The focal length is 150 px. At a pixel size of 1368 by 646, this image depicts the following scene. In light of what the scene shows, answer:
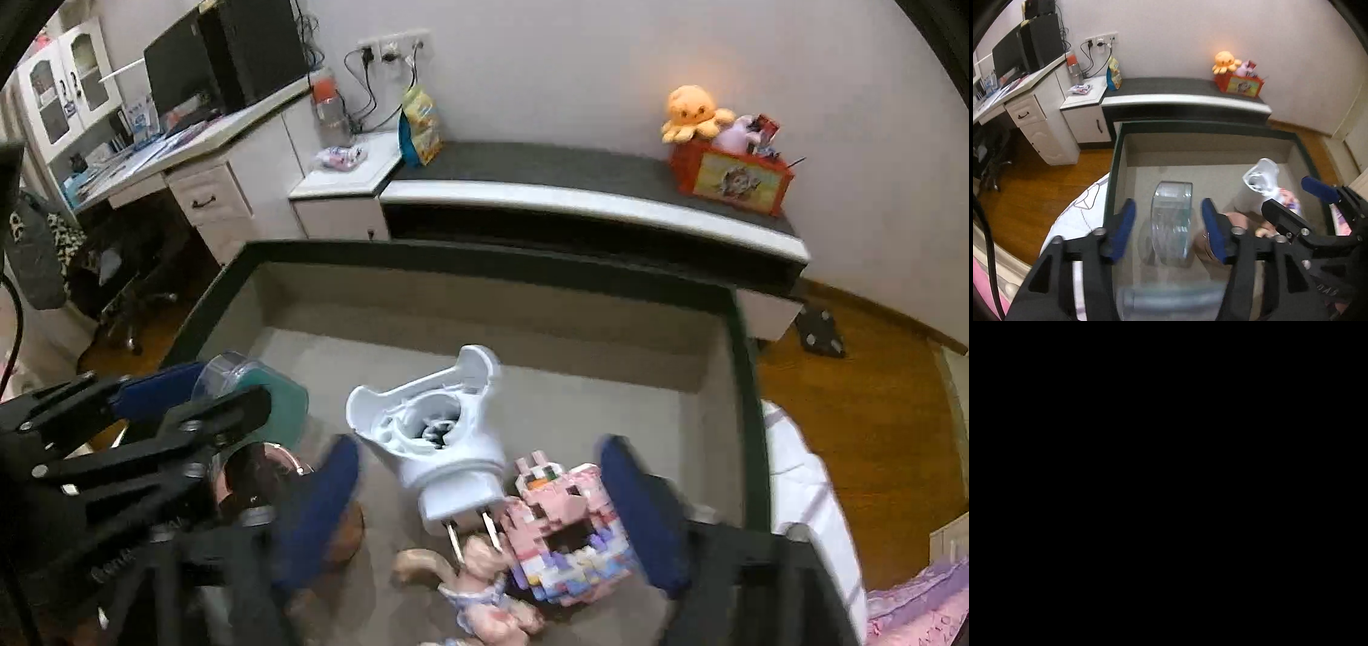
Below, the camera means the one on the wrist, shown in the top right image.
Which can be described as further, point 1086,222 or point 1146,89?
point 1146,89

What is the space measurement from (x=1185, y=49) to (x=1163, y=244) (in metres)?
1.12

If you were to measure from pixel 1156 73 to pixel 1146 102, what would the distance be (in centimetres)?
37.2

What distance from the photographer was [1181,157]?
0.661 feet

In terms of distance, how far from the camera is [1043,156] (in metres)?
0.88

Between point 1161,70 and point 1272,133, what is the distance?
3.379ft

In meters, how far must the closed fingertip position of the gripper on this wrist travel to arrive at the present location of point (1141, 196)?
0.05

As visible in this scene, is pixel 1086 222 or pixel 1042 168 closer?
pixel 1086 222

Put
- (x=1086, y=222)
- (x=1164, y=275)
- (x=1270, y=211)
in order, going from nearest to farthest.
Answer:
(x=1270, y=211), (x=1164, y=275), (x=1086, y=222)

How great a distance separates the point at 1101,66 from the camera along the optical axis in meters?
0.87

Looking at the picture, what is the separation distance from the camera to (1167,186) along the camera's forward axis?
0.12m

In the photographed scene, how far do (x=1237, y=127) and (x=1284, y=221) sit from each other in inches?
5.12

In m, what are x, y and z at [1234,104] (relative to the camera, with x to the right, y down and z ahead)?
(0.431, -0.369, 0.844)

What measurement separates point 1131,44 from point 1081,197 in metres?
1.05

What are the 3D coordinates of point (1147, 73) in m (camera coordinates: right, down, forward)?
(-0.148, -0.658, 0.983)

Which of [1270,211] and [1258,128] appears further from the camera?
[1258,128]

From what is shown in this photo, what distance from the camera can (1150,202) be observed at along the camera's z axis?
0.550ft

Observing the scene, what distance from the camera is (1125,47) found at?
2.594 feet

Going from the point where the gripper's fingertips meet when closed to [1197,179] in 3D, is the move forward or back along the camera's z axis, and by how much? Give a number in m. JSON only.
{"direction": "forward", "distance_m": 0.056}

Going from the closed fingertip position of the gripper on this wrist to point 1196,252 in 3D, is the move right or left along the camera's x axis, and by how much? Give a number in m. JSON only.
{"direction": "right", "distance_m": 0.030}

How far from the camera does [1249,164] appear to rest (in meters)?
0.20

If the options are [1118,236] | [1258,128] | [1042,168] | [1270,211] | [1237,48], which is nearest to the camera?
[1118,236]

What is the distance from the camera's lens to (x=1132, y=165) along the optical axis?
190mm

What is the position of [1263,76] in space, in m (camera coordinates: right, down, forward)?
(0.831, -0.739, 0.964)

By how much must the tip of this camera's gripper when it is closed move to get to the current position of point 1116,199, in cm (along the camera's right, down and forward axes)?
(-4.7, 0.0, 0.2)

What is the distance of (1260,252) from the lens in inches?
2.41

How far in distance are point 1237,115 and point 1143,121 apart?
2.999 feet
